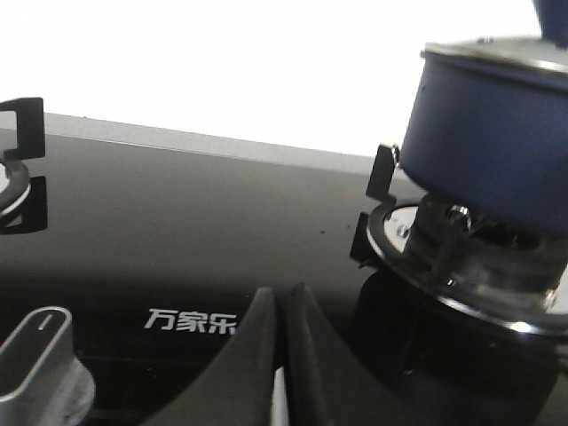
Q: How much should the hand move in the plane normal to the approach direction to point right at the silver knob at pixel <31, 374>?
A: left 7.5 cm, down 2.4 cm
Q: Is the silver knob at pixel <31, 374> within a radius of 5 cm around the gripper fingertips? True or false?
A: false
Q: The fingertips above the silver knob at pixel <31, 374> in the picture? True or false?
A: true
